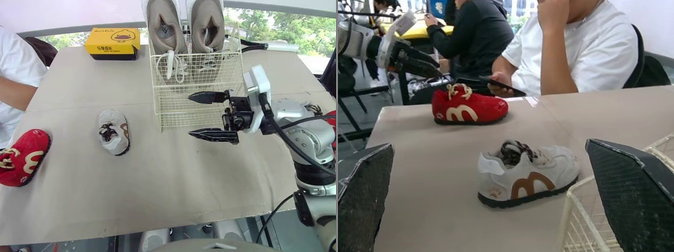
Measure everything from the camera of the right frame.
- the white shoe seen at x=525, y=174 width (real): 0.069 m.
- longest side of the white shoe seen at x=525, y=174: 0.128 m.
